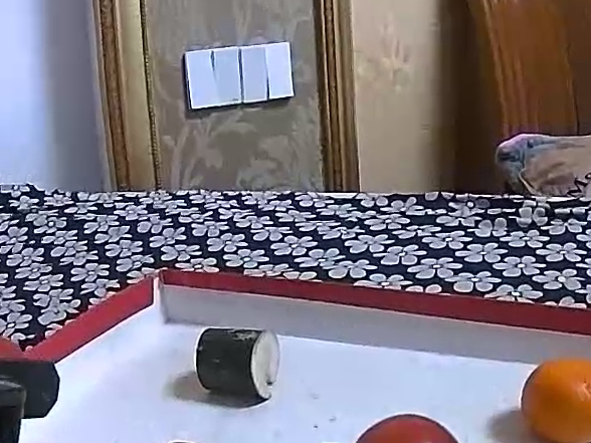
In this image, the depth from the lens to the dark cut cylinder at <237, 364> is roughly 37 cm.
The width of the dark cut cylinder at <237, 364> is 4 cm.
